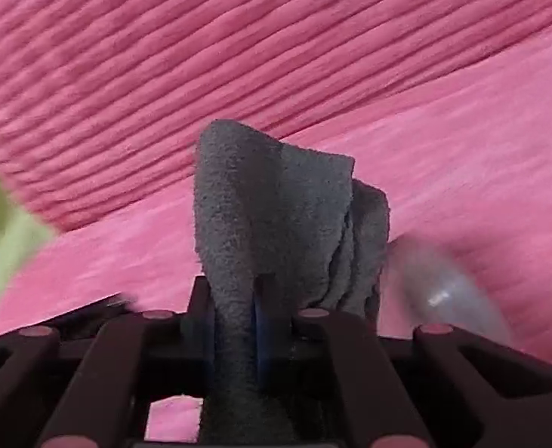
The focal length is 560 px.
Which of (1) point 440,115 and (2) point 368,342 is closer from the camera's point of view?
(2) point 368,342

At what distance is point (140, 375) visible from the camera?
0.082 meters

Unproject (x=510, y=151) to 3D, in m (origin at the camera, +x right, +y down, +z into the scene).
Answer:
(0.151, -0.043, 0.339)

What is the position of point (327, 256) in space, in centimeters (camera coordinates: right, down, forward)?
(1.5, 0.9, 16.0)

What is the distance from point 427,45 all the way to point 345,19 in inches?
2.94

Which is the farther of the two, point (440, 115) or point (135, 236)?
point (135, 236)

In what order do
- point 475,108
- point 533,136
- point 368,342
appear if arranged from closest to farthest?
point 368,342
point 533,136
point 475,108

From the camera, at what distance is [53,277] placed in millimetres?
511

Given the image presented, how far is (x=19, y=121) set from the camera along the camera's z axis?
0.519 m

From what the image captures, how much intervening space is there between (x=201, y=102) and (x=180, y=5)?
0.298ft

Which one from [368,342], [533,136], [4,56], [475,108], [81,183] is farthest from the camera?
[81,183]

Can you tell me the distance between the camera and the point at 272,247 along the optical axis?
0.147 metres

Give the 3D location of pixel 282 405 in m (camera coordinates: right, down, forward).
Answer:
(0.001, 0.032, 0.097)

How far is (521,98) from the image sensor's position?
38.3cm

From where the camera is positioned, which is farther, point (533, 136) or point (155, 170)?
point (155, 170)

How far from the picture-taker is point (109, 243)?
1.691ft

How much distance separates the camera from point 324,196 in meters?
0.163

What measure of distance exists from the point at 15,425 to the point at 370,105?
45.1cm

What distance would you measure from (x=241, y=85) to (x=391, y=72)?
13.2 cm

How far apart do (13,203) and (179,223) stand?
27.8 centimetres

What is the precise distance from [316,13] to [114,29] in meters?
0.177

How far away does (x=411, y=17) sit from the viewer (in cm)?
44.3

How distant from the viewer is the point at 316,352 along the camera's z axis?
0.309 ft
